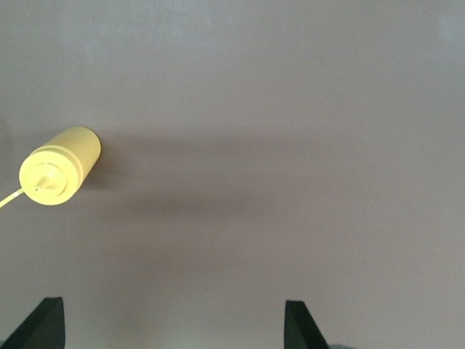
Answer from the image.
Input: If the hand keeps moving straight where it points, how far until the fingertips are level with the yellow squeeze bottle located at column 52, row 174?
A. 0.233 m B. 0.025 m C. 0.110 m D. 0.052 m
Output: A.
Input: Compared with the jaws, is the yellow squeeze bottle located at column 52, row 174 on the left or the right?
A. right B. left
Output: B.
